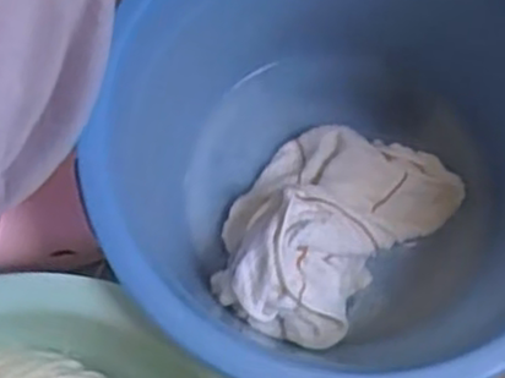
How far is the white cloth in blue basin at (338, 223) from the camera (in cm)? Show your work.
Endpoints: (412, 148), (251, 326)
Physical size ≈ 19.1 cm
Size in the image = √((412 - 251)² + (326 - 148)²) = 240 px
Focal length ≈ 840 px
Distance from the camera = focal length · physical size / size in the image = 840 · 19.1 / 240 = 66.9 cm
